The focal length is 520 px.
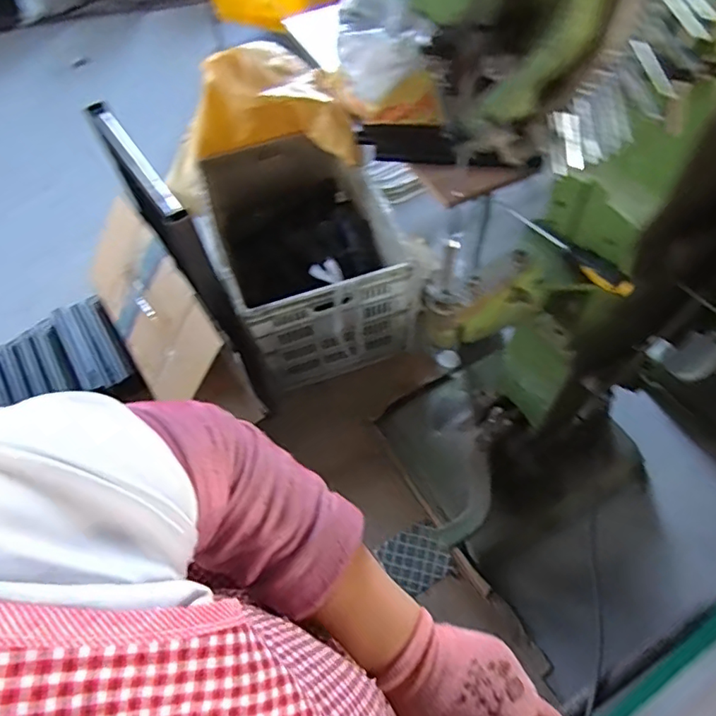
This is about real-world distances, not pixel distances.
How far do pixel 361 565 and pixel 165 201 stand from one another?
0.794 metres

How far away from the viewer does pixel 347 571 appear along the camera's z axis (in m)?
0.365

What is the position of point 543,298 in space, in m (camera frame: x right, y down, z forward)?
(0.290, -0.093, 0.817)

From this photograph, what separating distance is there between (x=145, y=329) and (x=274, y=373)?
378mm

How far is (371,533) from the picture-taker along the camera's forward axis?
5.041ft

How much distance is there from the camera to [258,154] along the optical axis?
1.659 metres

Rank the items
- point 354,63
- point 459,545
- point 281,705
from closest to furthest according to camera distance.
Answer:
point 281,705 → point 354,63 → point 459,545

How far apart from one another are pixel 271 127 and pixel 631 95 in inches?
54.84

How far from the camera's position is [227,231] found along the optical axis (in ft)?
5.754

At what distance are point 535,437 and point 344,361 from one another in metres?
0.610

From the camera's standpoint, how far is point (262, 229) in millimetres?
1685

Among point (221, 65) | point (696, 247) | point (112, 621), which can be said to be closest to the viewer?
point (112, 621)

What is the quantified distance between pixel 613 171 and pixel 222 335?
30.32 inches

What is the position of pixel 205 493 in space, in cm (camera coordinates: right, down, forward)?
(-8.9, 7.9, 30.6)

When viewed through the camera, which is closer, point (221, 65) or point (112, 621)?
point (112, 621)

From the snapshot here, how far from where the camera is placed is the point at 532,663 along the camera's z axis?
118.2 cm

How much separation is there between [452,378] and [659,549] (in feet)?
2.174

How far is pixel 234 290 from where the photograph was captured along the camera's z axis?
1341mm

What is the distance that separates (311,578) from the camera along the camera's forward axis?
337 mm

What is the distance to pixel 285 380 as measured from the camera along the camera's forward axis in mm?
1564

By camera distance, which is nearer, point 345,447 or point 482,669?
point 482,669

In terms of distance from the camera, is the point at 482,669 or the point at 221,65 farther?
the point at 221,65

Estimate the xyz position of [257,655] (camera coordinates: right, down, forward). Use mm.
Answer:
(-35, 104, 183)
